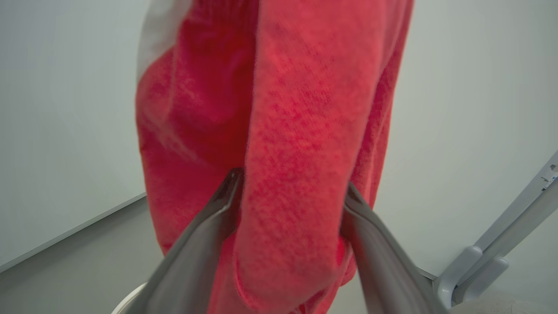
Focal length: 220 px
which is deeper pixel 346,295 or pixel 364,229
(A) pixel 346,295
(B) pixel 364,229
A
Distance, pixel 364,229 to pixel 467,52?
(A) 210 mm
(B) 562 mm
(C) 343 mm
B
I want to know how far pixel 515,189 is from the camera.
(A) 233 mm
(B) 469 mm
B
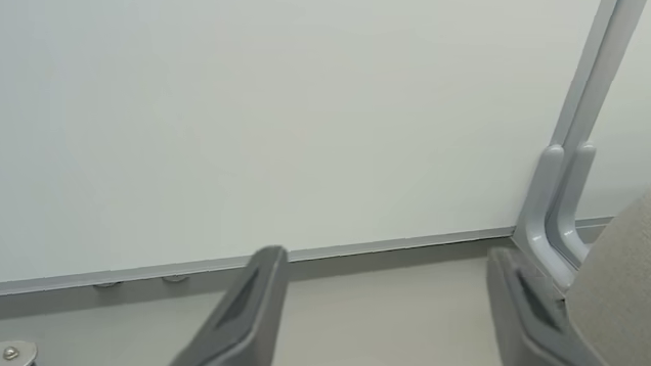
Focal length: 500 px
which is deeper pixel 330,189 or pixel 308,10
(A) pixel 308,10
(B) pixel 330,189
B
Distance, pixel 308,10 to pixel 407,303?
(A) 444 mm
(B) 269 mm
(C) 731 mm
(D) 1204 mm
A
I want to know how far pixel 358,88 is from the camera.
(A) 355 mm
(B) 202 mm
(C) 624 mm
C
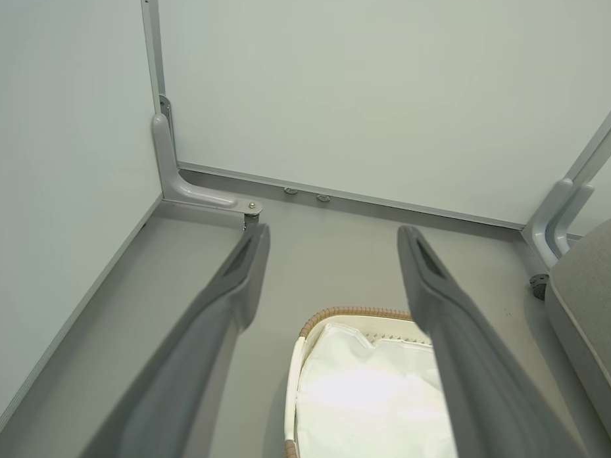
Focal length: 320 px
which is deeper pixel 512,108 or pixel 519,289
(A) pixel 512,108
(B) pixel 519,289
B
Distance, pixel 104,298 to pixel 181,94?
(A) 872 mm
(B) 429 mm
B
I want to know how far pixel 335,215 is from the camera.
(A) 1668 mm
(B) 855 mm
B
